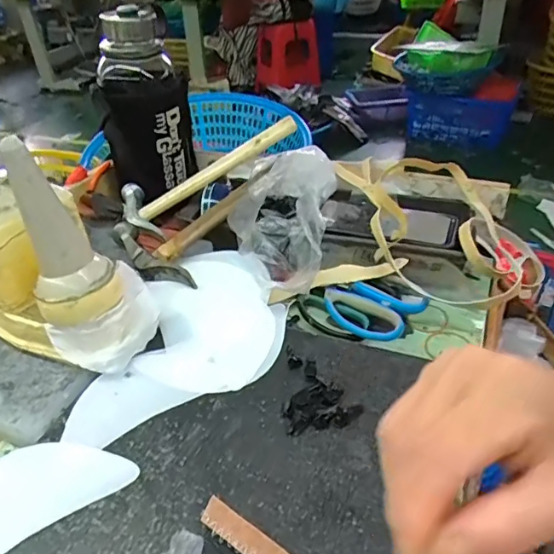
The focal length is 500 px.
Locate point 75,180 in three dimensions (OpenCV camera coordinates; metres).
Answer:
(-0.276, -0.132, 0.679)

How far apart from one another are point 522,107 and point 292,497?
8.597ft

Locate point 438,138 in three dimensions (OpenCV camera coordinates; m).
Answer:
(0.839, -0.719, 2.577)

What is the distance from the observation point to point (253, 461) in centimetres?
37.0

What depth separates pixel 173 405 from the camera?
0.412 meters

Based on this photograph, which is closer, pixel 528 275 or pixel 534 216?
pixel 528 275

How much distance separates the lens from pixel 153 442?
1.261 feet

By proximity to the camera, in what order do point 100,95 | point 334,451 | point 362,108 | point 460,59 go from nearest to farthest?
point 334,451 < point 100,95 < point 460,59 < point 362,108

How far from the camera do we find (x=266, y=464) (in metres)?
0.367

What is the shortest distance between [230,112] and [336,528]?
112.0 centimetres

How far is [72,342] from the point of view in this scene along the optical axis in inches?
17.09

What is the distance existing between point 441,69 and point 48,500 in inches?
93.48

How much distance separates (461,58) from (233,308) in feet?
6.784

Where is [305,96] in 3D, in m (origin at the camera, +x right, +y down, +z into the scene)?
(0.157, -0.989, 2.721)

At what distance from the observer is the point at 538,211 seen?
1.927 meters

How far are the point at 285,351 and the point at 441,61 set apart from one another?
215.3cm

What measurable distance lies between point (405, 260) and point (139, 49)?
403 millimetres

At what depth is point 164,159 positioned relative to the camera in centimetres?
66.2

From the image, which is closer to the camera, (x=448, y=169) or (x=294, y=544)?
(x=294, y=544)

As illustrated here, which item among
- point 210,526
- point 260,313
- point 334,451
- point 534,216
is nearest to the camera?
point 210,526

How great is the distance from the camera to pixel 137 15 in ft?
1.959

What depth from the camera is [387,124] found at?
108.59 inches

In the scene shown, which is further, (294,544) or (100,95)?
(100,95)
